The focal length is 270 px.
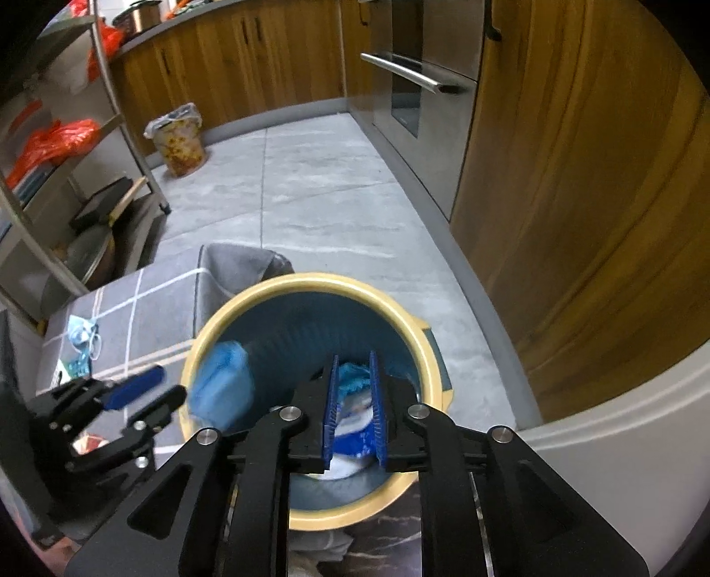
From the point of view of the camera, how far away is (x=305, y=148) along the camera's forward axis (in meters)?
1.02

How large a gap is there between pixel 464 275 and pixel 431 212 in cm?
19.2

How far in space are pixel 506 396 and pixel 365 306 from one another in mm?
383

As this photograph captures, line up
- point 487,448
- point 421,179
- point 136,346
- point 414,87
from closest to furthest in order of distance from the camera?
point 487,448
point 136,346
point 414,87
point 421,179

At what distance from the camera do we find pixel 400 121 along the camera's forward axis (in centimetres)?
64.4

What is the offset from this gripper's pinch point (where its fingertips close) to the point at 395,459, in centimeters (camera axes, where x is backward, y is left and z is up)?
(6.4, -1.0, -0.9)

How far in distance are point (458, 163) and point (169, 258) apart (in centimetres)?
54.0

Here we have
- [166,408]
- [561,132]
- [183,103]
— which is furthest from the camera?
[183,103]

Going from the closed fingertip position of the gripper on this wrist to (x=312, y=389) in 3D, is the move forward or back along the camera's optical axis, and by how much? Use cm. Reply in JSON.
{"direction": "back", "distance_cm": 3.8}

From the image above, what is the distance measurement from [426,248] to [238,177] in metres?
0.76

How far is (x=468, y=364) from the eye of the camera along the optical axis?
0.50 m

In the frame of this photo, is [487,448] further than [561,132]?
No

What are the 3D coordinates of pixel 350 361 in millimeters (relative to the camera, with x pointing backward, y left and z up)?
(-419, 8, -107)

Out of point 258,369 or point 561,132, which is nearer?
point 561,132

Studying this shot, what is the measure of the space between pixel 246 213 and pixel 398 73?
601 millimetres

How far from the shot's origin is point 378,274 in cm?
63.1

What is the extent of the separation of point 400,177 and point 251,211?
0.48 metres

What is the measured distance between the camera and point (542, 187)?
0.27 metres

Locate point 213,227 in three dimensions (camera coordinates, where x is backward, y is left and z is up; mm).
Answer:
(-769, 452, 210)

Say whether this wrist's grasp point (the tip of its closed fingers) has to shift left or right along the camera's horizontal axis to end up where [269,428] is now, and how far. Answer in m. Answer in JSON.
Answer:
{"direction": "left", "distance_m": 0.026}

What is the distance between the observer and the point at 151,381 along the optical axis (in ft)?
0.52

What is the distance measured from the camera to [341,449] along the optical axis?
13.34 inches

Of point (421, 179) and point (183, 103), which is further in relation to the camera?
point (183, 103)

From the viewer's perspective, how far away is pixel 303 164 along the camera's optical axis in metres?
0.93

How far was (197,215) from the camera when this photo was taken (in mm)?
814

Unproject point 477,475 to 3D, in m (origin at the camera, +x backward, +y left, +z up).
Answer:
(-0.062, -0.036, -0.054)

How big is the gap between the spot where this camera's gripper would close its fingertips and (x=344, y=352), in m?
0.28
